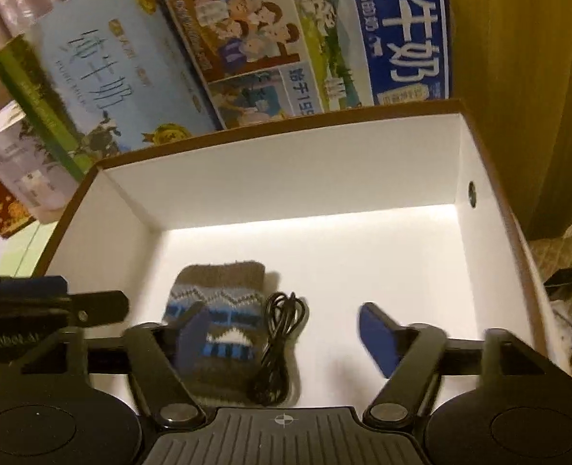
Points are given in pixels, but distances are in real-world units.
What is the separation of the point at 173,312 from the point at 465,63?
1.582ft

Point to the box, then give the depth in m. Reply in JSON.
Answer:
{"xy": [284, 130], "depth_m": 0.271}

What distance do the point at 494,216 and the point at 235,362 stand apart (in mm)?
207

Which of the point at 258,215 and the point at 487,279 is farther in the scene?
the point at 258,215

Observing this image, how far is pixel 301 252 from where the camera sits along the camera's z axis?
0.331 meters

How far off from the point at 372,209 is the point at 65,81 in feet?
1.147

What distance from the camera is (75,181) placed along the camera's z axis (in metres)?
0.425

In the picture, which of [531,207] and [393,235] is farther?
[531,207]

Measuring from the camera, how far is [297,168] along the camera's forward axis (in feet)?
0.982

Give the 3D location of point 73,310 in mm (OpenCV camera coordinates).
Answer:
(-100, 38, 146)

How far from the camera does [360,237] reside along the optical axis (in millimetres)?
323

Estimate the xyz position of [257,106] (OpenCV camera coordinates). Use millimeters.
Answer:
(-33, -145, 394)

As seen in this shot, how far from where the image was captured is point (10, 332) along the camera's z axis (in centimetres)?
11.7

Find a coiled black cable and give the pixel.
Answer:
[279, 346]

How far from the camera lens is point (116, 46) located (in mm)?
288

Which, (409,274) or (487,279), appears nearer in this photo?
(487,279)

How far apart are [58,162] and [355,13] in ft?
1.311

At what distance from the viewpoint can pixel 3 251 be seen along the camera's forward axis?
1.598 feet

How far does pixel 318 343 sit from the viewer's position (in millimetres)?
273

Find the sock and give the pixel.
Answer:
(219, 323)
